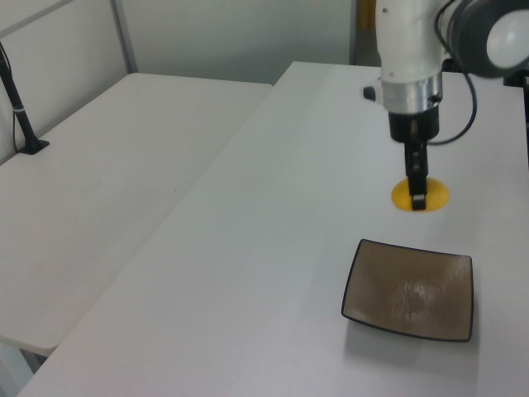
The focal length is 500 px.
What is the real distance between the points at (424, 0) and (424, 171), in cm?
24.5
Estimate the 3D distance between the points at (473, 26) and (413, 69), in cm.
10.8
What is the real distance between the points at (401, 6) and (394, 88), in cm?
11.7
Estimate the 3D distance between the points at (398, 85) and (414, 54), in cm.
5.0
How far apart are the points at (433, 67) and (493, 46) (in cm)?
11.2
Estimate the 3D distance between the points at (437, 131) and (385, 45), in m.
0.165
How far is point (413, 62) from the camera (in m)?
0.709
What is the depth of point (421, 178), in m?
0.779
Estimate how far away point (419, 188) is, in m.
0.799
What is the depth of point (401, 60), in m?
0.712
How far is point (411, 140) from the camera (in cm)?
77.8
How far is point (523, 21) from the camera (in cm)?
60.7
